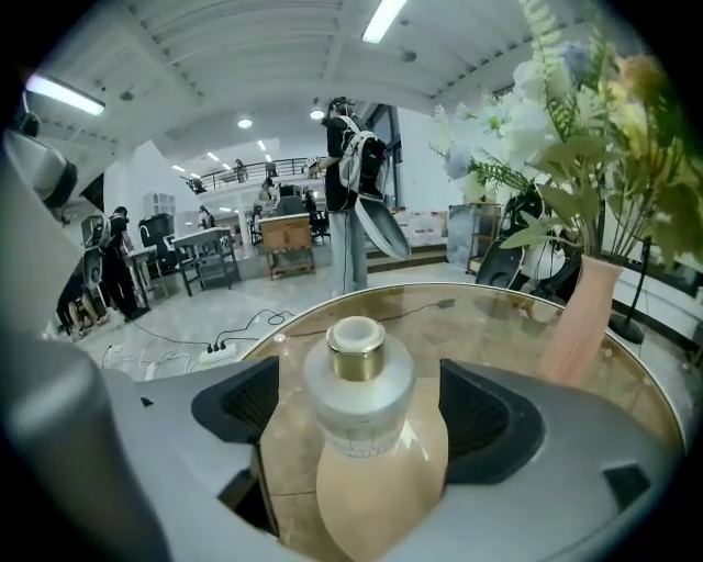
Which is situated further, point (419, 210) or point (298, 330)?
point (419, 210)

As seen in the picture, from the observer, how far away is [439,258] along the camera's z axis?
215.4cm

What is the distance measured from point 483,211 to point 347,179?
1566 mm

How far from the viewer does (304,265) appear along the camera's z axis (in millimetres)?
2190

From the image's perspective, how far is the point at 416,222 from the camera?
2.39 metres

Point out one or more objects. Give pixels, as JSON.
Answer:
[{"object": "container", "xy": [357, 385]}]

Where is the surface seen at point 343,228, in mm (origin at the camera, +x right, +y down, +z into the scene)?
(-62, -349, 1086)

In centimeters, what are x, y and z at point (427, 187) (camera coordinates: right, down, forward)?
(147.6, -183.6, 283.4)

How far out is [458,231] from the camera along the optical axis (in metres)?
1.84

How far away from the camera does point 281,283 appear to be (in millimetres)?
1870

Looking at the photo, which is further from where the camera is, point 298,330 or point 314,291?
point 314,291

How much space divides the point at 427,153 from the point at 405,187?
3.170ft

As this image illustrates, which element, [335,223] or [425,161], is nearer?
[335,223]

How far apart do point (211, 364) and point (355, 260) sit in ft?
3.78

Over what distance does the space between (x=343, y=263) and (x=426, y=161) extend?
3.04m

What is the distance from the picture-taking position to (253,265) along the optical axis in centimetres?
215.3

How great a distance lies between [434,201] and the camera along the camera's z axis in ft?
9.11

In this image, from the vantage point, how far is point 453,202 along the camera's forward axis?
2383 mm
